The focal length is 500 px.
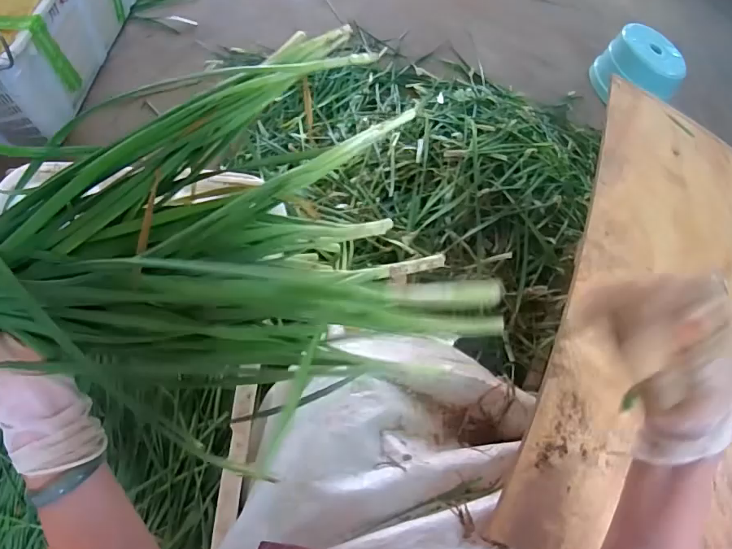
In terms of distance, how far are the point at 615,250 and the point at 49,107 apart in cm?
112.7

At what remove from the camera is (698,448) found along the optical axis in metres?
0.21

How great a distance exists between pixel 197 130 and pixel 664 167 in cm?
53.9

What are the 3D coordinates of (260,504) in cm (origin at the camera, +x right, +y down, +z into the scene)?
(-9.5, 21.1, 41.9)

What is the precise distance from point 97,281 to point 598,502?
1.425 feet

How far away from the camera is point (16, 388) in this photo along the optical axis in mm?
227

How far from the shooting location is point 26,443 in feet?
0.74

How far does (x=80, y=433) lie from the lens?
25.0cm

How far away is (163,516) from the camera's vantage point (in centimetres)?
55.5

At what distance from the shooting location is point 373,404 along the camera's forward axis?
45.2cm

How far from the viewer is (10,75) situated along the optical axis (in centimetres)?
74.6

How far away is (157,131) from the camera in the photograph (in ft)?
0.78

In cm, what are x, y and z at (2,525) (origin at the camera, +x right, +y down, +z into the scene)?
(-50.5, 34.4, 49.4)

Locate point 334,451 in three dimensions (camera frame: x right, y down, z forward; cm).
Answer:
(-2.7, 15.5, 42.0)

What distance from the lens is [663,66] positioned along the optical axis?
1061mm
